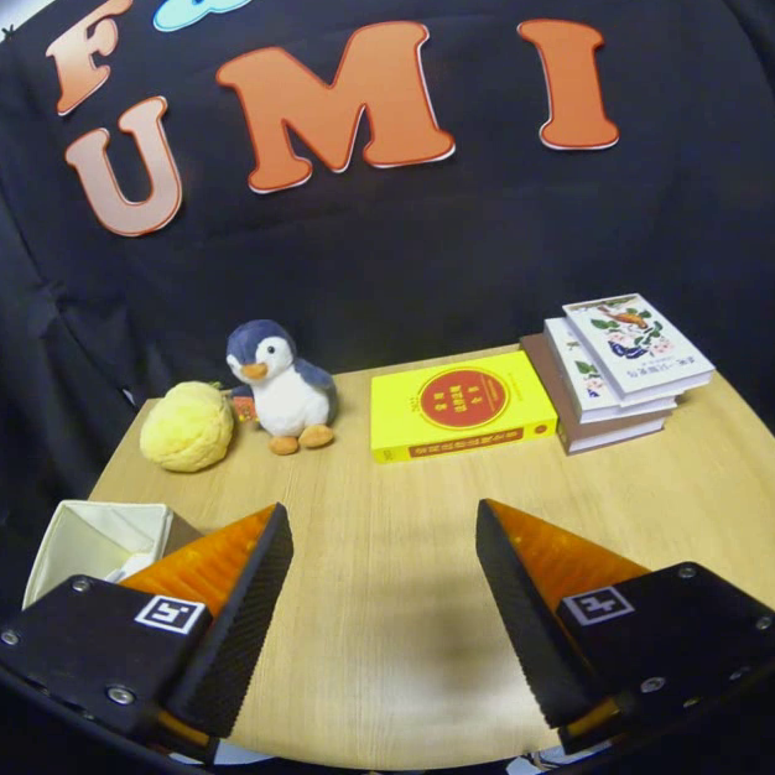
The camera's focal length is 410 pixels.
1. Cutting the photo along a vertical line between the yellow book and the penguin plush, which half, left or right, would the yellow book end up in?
right
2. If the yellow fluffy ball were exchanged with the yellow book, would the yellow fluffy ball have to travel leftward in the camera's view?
no
